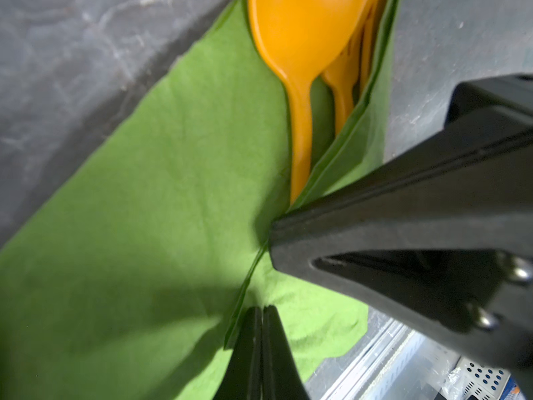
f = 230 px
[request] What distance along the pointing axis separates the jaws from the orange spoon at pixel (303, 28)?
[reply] 2.2 centimetres
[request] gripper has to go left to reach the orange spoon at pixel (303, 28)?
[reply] nope
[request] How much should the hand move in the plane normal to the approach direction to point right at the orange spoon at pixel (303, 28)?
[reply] right by 1.4 centimetres and up by 9.8 centimetres
